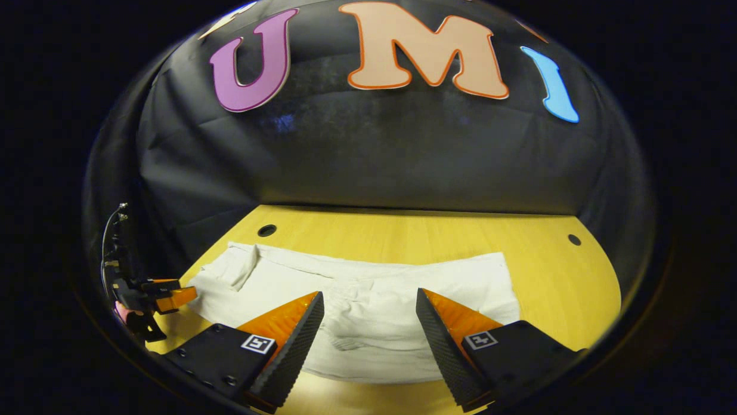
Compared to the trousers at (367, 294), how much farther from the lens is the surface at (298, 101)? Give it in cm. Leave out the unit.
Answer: 5.4
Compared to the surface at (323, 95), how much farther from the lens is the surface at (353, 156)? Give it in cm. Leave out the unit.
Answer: 8.0
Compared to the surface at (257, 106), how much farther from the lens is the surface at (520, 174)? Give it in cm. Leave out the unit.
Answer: 4.8
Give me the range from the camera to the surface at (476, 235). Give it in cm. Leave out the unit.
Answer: 38.0
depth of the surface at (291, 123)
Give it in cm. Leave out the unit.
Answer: 33.3
